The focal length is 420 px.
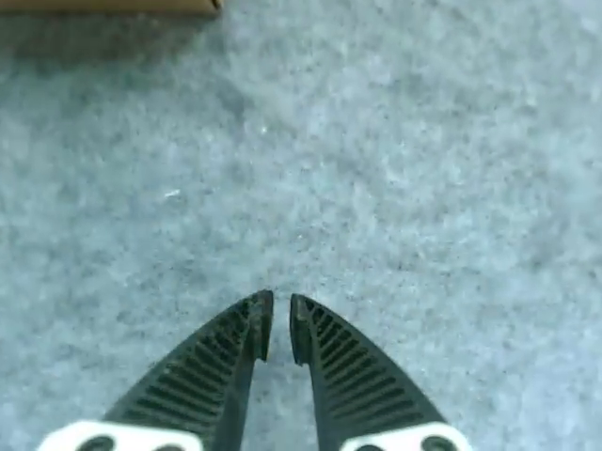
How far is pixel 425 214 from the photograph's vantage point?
13.7cm

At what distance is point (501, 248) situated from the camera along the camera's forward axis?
135mm

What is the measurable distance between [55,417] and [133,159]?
84 mm

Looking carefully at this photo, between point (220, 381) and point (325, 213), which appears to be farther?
point (325, 213)

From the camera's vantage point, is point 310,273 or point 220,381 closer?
point 220,381

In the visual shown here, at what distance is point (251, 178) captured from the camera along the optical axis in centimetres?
13.9

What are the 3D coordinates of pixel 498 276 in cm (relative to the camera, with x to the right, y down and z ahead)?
(5.9, 1.6, 13.4)

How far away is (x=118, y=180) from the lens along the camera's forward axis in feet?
0.463

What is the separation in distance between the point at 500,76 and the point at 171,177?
0.376 feet

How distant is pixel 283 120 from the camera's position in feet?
0.466

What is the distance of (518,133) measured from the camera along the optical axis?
14.0 cm

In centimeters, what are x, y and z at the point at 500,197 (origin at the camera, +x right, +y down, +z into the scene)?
(6.1, -0.9, 13.7)

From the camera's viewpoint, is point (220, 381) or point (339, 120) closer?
point (220, 381)

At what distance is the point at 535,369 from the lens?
0.428 ft

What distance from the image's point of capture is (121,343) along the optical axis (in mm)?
133

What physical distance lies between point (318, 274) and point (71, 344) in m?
0.080

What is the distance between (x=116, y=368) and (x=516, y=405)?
0.123 meters

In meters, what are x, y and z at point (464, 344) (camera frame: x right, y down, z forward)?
(0.047, 0.037, 0.132)

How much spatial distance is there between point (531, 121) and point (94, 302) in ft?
0.501

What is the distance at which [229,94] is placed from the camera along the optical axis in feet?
0.472

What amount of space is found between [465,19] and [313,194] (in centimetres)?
8.0
